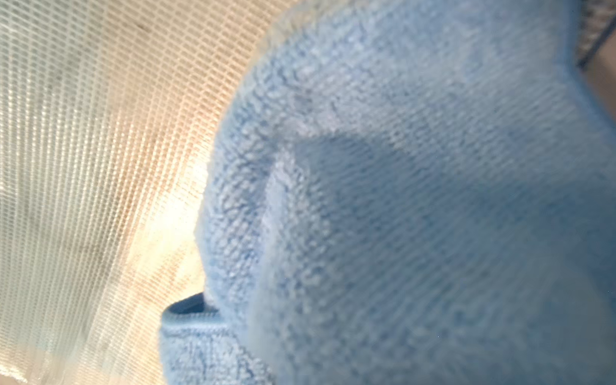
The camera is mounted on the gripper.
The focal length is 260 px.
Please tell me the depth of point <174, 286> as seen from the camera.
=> ~132 millimetres
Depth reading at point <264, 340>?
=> ~75 millimetres
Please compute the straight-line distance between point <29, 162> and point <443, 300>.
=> ~194 millimetres
